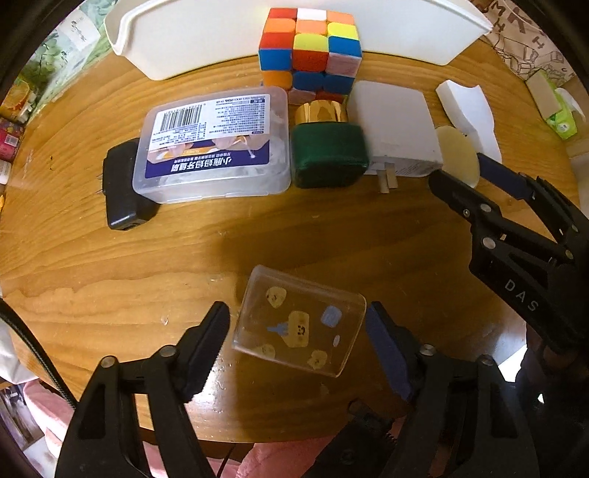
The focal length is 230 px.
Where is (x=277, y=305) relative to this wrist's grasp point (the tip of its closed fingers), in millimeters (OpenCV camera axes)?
(-8, -7, -26)

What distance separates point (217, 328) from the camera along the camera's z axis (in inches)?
3.64

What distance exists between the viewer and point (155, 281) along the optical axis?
13.1cm

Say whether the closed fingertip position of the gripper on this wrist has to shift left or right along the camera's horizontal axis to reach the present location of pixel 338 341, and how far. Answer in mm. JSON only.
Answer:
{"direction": "right", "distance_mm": 22}

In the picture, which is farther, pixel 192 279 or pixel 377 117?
pixel 192 279

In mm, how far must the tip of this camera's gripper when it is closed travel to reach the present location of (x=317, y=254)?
33

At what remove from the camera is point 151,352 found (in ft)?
0.424

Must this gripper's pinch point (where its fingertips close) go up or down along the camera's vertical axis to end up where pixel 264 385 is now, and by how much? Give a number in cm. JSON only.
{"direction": "down", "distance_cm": 6.1}

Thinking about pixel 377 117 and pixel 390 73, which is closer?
pixel 377 117

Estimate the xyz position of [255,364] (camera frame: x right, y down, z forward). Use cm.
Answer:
(-2.6, 7.8, 13.2)

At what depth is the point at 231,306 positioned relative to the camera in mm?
132

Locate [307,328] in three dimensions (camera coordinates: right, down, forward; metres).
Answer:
(0.006, 0.040, 0.104)

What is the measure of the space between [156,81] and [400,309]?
0.895 feet

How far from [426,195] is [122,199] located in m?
0.202

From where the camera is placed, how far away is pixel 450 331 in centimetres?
13.7

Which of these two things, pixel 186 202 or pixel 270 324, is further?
pixel 186 202

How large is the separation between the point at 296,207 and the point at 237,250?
0.044 meters

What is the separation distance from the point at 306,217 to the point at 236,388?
0.126 meters

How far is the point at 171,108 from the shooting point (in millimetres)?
100

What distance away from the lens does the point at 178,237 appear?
13.2 cm

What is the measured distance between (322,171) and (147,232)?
12.0cm

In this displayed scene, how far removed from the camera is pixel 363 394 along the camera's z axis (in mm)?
134

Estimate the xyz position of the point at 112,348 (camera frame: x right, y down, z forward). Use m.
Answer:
(-0.152, 0.085, 0.128)

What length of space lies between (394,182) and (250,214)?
8.8 centimetres

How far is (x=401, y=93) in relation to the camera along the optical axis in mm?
108
